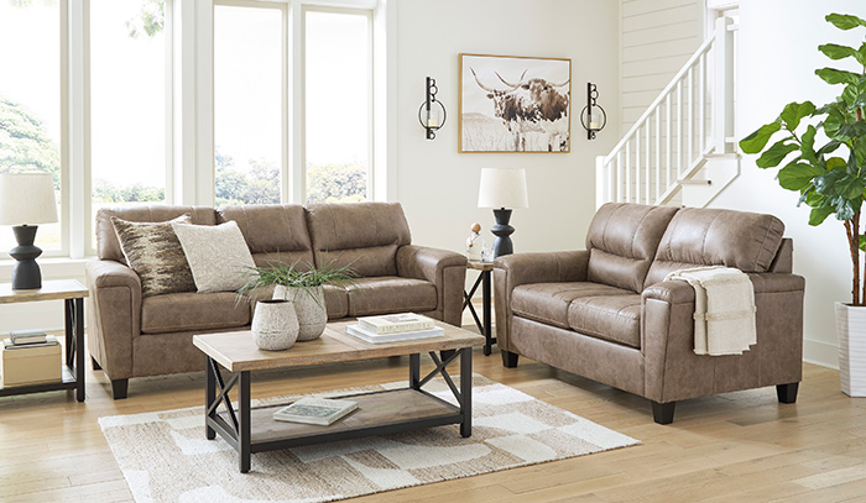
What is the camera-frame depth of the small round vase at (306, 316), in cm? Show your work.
Opposite edges: (299, 286), (299, 341)
True span across the view ≈ 22.2 cm
Apparent span = 341 - 286 = 55 px
Focal length ≈ 890 px
Distance from the camera = focal length * true span / apparent span = 890 * 22.2 / 55 = 359.2 cm
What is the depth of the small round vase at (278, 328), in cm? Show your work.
Opposite edges: (274, 299), (274, 351)
True span across the view ≈ 20.0 cm
Apparent span = 351 - 299 = 52 px
Distance from the camera = focal length * true span / apparent span = 890 * 20.0 / 52 = 342.3 cm
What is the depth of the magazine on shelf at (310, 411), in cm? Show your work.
Opposite edges: (273, 417), (358, 406)
True span across the view ≈ 35.2 cm
Apparent span = sqrt((358 - 273)^2 + (417 - 406)^2) = 86 px
Distance from the camera = focal length * true span / apparent span = 890 * 35.2 / 86 = 364.3 cm
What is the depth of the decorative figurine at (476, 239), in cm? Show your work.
Opposite edges: (475, 222), (475, 261)
True span across the view ≈ 25.2 cm
Apparent span = 261 - 222 = 39 px
Distance from the camera = focal length * true span / apparent span = 890 * 25.2 / 39 = 575.1 cm
